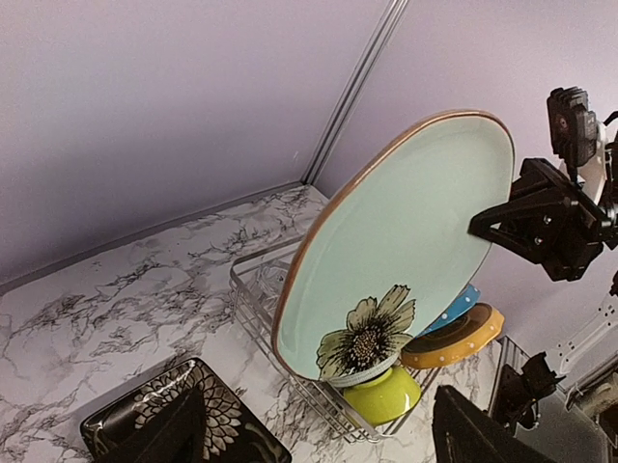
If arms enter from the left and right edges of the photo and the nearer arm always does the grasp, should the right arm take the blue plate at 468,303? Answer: yes
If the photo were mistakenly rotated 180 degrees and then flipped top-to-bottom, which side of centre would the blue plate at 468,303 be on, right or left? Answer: left
